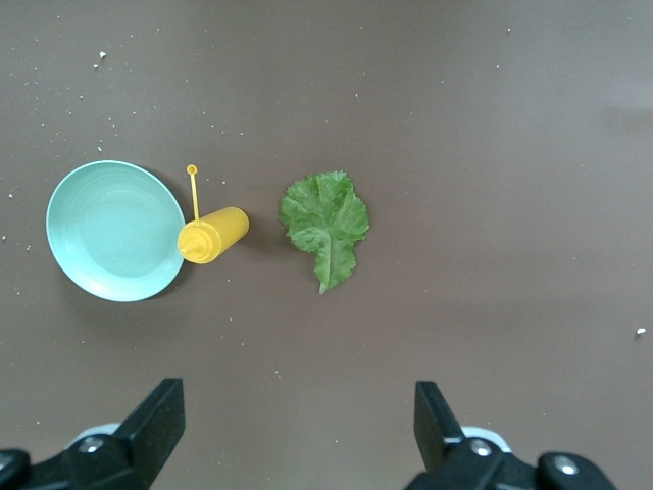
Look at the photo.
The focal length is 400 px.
1. Which direction should a lid resting on the yellow squeeze bottle @ 205,237 be shifted in the image to cover the leaf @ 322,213 instead, right or left?
A. right B. left
A
2. From the camera's view, to catch the yellow squeeze bottle @ 205,237 before it topples sideways into the leaf, put the support on its left or right side?
A. right B. left
A
